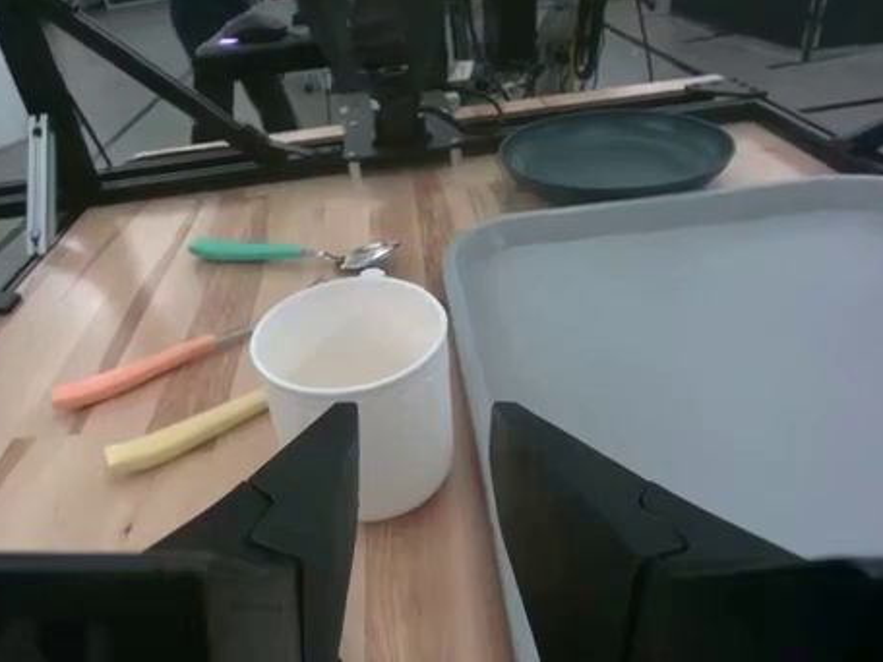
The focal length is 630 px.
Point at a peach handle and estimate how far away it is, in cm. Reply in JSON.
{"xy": [101, 388], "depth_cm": 40.1}
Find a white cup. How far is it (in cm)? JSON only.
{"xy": [351, 341], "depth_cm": 31.5}
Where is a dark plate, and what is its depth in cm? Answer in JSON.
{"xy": [605, 155], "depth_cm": 60.2}
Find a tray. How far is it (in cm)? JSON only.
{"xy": [734, 331], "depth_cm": 37.4}
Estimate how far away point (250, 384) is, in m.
0.398
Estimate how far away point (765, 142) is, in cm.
59.9
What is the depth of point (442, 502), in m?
0.303
